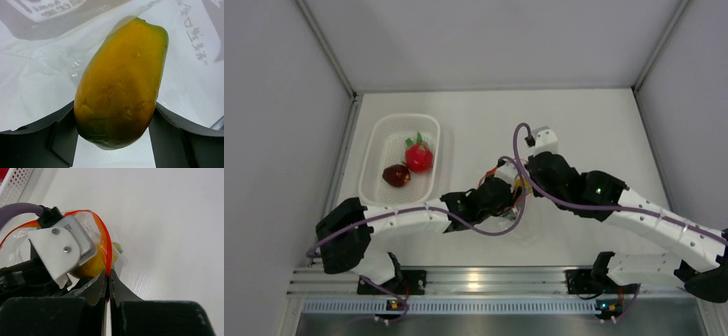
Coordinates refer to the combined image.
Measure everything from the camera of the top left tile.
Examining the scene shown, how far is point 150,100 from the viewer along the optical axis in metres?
0.097

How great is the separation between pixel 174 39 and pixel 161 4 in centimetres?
7.7

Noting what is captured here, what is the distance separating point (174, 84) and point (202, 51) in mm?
94

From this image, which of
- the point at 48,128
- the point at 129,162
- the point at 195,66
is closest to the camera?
the point at 48,128

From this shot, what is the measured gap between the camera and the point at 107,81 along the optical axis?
0.092m

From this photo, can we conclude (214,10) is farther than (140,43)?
Yes

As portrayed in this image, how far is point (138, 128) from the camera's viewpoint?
9.7cm

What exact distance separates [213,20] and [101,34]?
9.55 inches

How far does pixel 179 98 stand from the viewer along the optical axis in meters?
0.274

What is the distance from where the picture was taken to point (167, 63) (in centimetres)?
27.5

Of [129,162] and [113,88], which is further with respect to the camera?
[129,162]

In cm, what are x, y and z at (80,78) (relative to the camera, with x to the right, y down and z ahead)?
(-5.6, -0.9, 25.1)

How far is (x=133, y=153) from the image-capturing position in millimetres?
255

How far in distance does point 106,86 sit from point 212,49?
0.990ft

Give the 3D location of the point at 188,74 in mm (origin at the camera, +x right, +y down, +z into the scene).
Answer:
(154, -19, 281)

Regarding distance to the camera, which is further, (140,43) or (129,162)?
(129,162)

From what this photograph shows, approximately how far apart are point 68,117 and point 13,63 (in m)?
0.199

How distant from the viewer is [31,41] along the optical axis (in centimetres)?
24.5

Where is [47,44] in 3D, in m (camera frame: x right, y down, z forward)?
(-0.114, -0.069, 0.248)

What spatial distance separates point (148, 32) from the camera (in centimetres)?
9.8

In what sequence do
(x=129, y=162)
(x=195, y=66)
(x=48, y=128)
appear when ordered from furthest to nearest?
(x=195, y=66), (x=129, y=162), (x=48, y=128)

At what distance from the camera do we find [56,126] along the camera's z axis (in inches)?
3.35

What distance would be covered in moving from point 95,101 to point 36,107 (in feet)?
0.618
